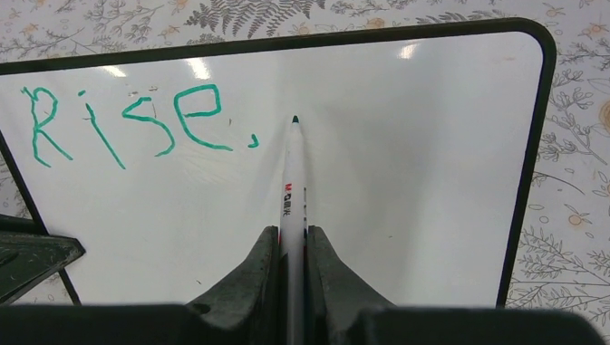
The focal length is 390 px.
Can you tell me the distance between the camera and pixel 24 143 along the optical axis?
222 mm

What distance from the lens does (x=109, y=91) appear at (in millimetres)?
206

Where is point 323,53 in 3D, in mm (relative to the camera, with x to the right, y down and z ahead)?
(9, -57, 193)

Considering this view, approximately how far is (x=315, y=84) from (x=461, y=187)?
9.7 cm

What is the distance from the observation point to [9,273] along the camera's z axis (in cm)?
23.4

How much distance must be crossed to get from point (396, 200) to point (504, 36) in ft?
0.314

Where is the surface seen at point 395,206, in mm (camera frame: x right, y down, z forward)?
(51, 20, 222)

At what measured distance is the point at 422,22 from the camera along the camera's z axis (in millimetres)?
395

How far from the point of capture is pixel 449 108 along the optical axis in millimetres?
199

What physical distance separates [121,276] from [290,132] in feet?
0.544

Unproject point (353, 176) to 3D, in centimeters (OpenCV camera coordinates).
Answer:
(2.6, 0.2, 21.6)

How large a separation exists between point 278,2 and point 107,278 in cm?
32.6

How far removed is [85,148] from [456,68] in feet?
0.668

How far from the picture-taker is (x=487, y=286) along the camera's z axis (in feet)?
0.798

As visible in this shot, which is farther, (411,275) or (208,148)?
(411,275)

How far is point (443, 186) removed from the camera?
0.704 feet

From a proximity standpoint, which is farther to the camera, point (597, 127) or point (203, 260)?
point (597, 127)

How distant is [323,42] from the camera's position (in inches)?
7.61

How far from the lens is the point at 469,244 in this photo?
0.229m

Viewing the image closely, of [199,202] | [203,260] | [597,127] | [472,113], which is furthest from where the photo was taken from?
[597,127]

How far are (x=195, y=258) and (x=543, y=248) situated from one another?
261 mm

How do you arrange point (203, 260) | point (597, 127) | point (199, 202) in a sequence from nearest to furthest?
point (199, 202) < point (203, 260) < point (597, 127)

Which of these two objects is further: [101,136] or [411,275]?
[411,275]
